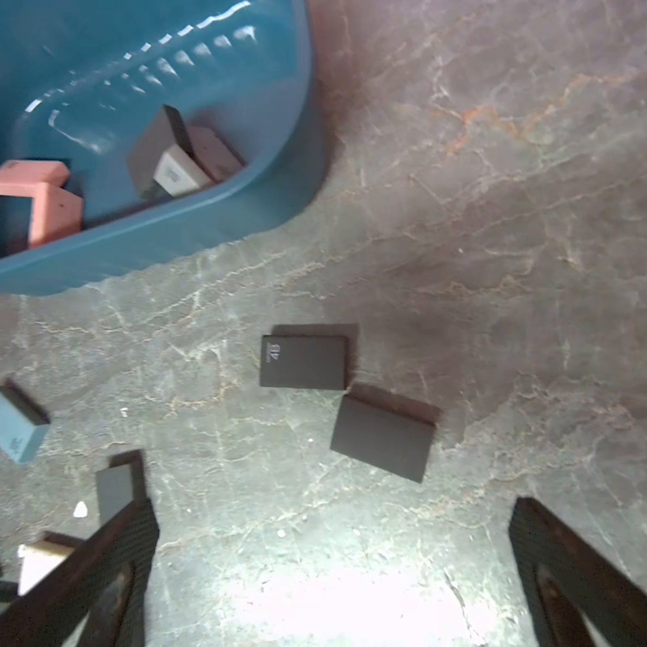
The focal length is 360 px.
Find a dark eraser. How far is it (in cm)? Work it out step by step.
Pixel: (379, 436)
Opposite edges: (335, 422), (428, 455)
Span in the image = sqrt((428 - 335)**2 + (455 - 422)**2) = 99 px
True span ~ 4.4 cm
Distance = focal length * true span / span in the image = 360 * 4.4 / 99 = 16.0 cm
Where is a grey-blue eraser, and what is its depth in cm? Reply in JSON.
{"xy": [12, 423], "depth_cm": 22.3}
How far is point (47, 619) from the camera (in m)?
0.063
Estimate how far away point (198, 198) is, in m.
0.140
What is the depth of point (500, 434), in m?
0.164
